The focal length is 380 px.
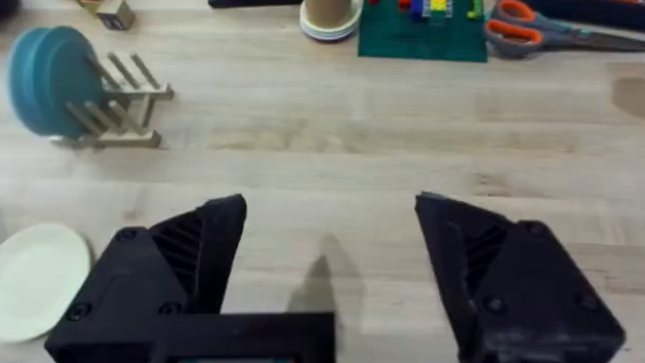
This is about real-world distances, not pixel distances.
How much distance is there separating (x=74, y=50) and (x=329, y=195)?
12.08 inches

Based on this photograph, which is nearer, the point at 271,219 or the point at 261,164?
the point at 271,219

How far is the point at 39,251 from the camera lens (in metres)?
0.399

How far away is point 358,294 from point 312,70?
10.99 inches

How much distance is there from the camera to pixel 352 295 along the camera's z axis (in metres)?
0.359

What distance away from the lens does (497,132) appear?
1.369ft

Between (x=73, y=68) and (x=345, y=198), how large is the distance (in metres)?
0.315

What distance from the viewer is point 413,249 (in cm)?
37.1

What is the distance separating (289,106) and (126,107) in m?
0.203

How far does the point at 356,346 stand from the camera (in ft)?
1.118

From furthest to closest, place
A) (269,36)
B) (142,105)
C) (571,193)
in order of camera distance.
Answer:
(269,36) > (142,105) > (571,193)

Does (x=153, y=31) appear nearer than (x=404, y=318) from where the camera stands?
No

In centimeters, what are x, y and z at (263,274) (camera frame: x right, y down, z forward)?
(-5.9, 9.2, 37.3)

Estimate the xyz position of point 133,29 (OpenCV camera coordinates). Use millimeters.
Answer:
(-266, -215, 529)

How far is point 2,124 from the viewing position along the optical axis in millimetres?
473

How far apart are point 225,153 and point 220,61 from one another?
0.463 ft

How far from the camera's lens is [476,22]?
48.3 centimetres

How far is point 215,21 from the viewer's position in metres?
0.524

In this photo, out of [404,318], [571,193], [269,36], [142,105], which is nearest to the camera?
[404,318]

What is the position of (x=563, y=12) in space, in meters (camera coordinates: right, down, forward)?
(0.306, -0.214, 0.466)

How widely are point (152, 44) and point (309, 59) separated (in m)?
0.220

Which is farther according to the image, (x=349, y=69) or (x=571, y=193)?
(x=349, y=69)

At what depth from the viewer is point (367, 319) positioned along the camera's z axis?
349mm
